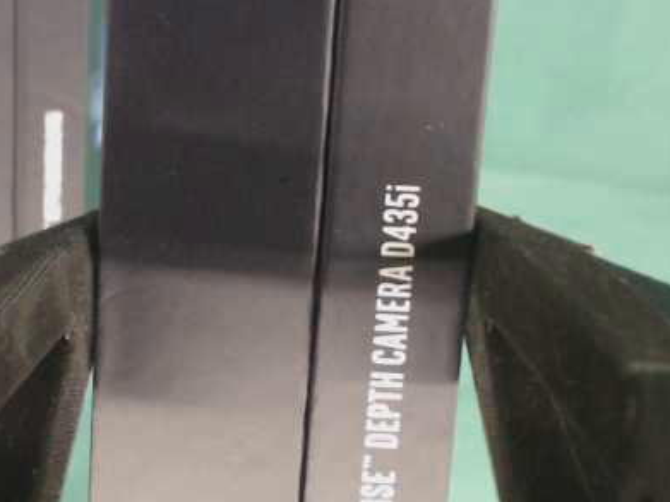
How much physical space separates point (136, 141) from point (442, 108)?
0.038 m

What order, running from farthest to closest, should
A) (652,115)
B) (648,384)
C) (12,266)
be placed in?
1. (652,115)
2. (12,266)
3. (648,384)

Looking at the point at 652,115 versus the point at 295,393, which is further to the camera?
the point at 652,115

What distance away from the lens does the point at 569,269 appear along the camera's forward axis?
123 millimetres

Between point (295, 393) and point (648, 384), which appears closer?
point (648, 384)

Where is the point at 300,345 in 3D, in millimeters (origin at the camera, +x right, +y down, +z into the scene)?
(-5, 12, 147)

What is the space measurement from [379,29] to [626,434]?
6.0cm

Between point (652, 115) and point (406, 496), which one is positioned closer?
point (406, 496)

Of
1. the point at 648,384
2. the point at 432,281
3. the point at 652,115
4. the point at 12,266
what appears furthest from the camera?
the point at 652,115

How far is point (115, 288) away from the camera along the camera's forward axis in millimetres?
141

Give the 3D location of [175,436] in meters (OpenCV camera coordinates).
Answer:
(-0.021, 0.025, 0.149)

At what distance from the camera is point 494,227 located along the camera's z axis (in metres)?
0.140

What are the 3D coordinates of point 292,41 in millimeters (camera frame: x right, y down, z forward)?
(-5, -25, 135)

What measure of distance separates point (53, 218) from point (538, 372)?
29.2 cm

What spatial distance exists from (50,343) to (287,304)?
31 mm

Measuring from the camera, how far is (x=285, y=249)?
0.467ft

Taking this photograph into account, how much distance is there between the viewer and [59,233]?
0.452ft

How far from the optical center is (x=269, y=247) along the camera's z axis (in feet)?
0.466

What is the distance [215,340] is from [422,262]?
0.094 ft

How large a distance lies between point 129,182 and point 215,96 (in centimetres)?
1.5

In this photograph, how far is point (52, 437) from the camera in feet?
0.432

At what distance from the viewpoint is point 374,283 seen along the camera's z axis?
0.474 ft

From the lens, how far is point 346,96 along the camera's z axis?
0.137 metres
